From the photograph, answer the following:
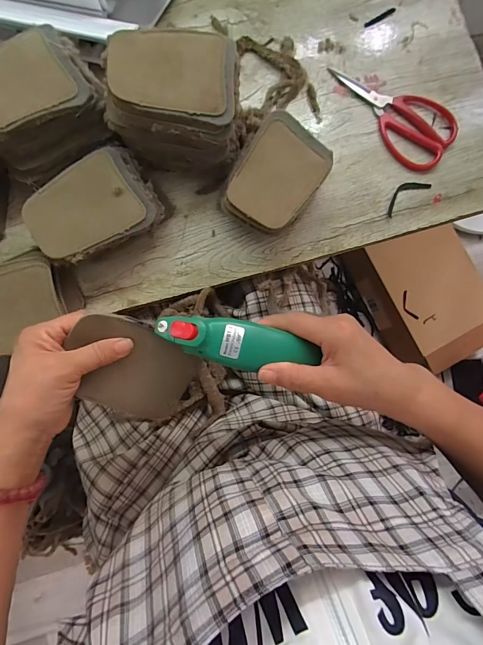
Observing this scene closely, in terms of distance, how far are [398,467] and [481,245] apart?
41.88 inches

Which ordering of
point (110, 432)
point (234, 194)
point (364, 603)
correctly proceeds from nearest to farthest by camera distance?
point (364, 603) < point (234, 194) < point (110, 432)

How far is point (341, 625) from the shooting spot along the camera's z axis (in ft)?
0.615

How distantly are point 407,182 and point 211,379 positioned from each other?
1.225 ft

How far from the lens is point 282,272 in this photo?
472 millimetres

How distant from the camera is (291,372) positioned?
28.3 centimetres

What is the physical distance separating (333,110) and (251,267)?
0.254 meters

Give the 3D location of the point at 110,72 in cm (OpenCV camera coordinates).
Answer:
(-12.7, -24.4, 35.0)

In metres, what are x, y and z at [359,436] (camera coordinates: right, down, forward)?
(0.107, 0.103, 0.326)

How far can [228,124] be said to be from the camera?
381mm

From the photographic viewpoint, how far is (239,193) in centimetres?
41.1

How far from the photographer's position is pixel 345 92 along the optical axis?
0.500 m

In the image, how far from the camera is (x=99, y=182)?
0.391 metres

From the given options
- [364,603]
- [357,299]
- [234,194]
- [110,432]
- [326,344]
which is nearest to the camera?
[364,603]

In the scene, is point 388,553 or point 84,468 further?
point 84,468

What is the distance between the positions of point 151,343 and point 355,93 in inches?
17.61

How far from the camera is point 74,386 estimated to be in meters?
0.283

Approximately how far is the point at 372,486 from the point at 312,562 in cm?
8.7

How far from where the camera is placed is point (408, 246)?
0.916 meters

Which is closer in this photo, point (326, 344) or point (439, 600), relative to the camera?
point (439, 600)

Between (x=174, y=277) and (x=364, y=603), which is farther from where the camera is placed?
(x=174, y=277)

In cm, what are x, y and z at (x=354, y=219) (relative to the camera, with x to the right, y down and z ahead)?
(14.9, -13.5, 47.5)

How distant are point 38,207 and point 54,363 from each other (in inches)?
8.07
